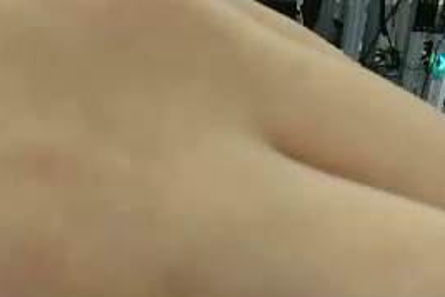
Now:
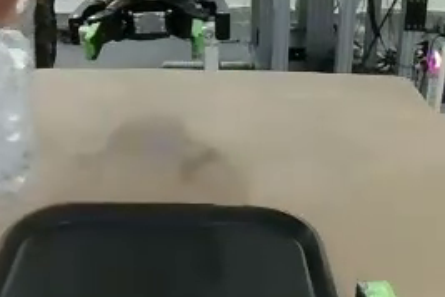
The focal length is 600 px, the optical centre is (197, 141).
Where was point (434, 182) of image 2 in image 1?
out of view
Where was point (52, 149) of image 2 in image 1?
hidden
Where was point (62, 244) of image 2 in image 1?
out of view
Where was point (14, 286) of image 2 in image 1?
out of view
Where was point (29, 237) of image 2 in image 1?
out of view
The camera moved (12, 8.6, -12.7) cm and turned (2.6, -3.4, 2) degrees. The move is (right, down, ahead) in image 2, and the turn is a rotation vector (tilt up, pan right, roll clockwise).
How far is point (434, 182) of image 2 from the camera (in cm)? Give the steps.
Same point in image 1: out of view, so can't triangulate
Depth by eye ≈ 59.0 cm
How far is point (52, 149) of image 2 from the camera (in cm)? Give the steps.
Same point in image 1: hidden, so can't triangulate
Depth by eye ≈ 65.7 cm
